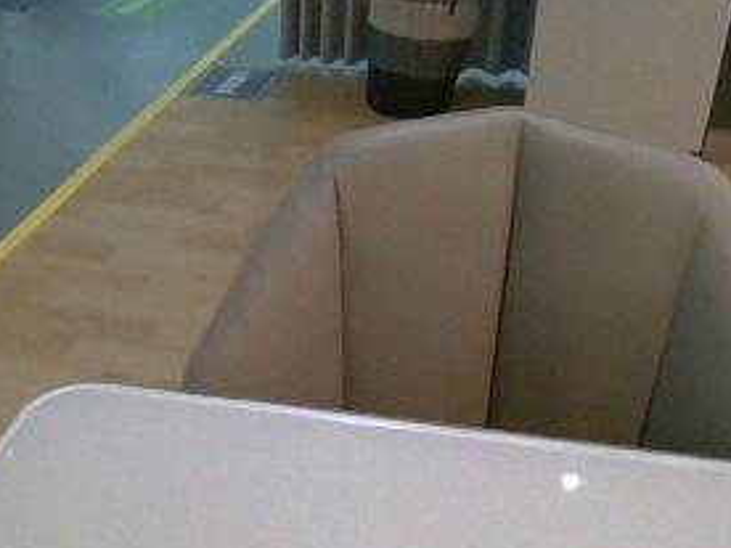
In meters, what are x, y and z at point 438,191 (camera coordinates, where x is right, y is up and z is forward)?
(0.056, 0.063, 0.846)

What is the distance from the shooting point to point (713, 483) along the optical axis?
73.8cm

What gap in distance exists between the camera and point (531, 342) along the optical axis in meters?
0.858

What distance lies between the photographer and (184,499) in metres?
0.690

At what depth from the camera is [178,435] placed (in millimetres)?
763

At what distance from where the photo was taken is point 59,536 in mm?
647

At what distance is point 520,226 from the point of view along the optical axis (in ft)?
2.803

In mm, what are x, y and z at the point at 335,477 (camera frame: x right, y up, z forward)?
(-22, -142, 727)

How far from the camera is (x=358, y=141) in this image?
0.851 m

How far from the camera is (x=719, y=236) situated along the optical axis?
31.98 inches

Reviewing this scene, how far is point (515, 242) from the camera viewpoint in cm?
85.6

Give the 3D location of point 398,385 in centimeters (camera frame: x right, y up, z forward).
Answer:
(2.6, -9.2, 86.1)
